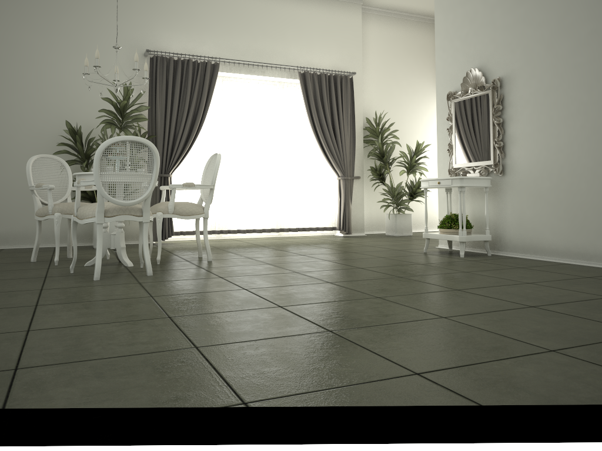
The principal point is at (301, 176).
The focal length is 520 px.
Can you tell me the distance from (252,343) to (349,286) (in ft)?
4.74

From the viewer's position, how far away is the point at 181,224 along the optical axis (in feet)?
24.2

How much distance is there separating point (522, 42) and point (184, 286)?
3.98 m

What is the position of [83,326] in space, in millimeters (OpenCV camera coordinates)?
(-994, 686, 2375)

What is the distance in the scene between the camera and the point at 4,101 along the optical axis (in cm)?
656

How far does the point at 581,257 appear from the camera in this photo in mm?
4510

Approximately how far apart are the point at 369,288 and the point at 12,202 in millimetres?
5201

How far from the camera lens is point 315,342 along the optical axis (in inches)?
81.6

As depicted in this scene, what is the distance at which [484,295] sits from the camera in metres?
3.07

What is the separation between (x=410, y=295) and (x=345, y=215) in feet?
16.4

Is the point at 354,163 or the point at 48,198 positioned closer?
the point at 48,198

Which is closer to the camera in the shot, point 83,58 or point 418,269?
point 418,269

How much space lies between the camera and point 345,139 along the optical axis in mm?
8260

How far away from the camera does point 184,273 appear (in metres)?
4.12

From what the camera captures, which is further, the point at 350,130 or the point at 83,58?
the point at 350,130

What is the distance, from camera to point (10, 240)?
6516 millimetres

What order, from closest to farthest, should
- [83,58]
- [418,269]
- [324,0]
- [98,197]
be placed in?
[98,197], [418,269], [83,58], [324,0]

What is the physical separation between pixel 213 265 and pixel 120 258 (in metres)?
0.83

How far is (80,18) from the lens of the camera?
22.9 ft

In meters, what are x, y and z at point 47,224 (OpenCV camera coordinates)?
(-3.27, 0.61, 6.70)

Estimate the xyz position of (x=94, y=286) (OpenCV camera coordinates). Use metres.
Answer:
(-1.38, 0.74, 3.49)

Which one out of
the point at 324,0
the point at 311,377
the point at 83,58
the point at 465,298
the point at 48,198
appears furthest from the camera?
the point at 324,0

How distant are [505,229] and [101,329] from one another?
422cm
